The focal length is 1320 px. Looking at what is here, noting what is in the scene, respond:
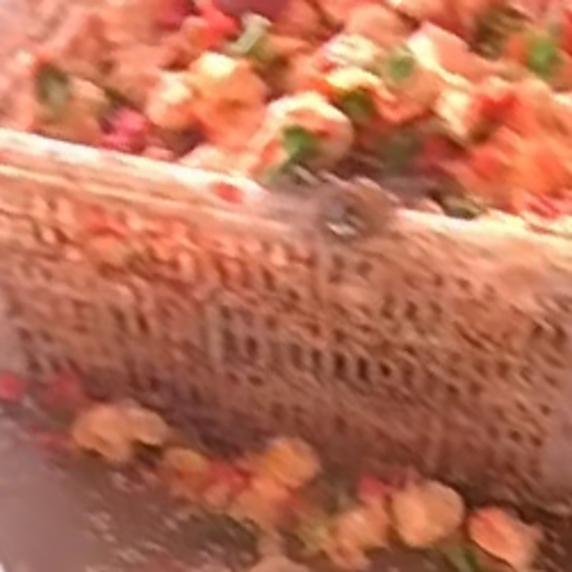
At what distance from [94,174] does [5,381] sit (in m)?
0.275

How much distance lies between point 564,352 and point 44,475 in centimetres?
42.3

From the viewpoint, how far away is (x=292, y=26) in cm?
105.5

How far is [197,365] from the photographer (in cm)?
99.8

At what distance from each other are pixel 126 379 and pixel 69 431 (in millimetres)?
60

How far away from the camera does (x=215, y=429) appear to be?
1045mm

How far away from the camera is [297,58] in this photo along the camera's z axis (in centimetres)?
104.4

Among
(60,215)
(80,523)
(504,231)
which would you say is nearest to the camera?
(504,231)

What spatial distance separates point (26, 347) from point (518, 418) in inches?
15.15

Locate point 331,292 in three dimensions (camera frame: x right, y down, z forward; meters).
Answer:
(0.030, 0.005, 0.879)

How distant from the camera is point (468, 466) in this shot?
987 millimetres

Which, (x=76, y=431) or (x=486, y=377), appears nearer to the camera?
(x=486, y=377)

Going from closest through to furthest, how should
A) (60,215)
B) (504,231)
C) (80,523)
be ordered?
(504,231) < (60,215) < (80,523)

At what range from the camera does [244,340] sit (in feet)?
3.150

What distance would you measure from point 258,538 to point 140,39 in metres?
0.406

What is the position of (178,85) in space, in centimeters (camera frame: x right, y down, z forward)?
(-7.9, -14.9, 102.2)

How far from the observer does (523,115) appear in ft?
3.111

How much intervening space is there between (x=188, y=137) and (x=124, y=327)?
157 mm

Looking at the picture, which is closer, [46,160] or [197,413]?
[46,160]

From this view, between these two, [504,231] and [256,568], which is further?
[256,568]

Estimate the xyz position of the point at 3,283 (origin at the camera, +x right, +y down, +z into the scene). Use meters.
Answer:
(-0.205, 0.000, 0.987)

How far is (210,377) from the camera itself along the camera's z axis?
3.308 ft

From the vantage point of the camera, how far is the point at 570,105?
97.9cm
